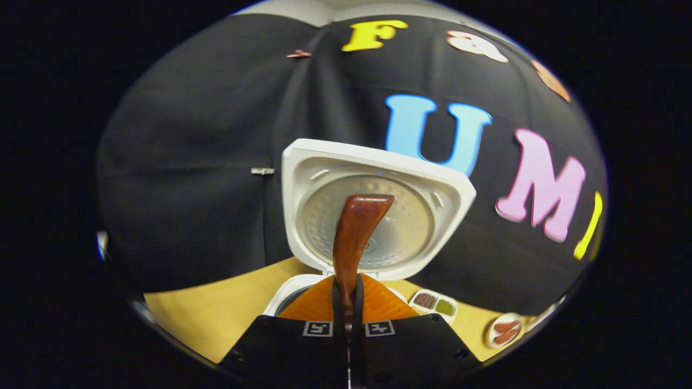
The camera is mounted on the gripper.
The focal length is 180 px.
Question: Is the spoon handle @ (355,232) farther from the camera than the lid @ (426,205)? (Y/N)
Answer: N

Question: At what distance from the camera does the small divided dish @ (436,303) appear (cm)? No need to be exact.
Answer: Around 36 cm

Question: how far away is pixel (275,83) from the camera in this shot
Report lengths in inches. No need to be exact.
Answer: Around 19 in

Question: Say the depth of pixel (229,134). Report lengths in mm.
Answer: Around 528 mm

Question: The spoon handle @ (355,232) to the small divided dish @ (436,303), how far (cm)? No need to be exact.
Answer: Around 47 cm

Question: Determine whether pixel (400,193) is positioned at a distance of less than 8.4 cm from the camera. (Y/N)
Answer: N

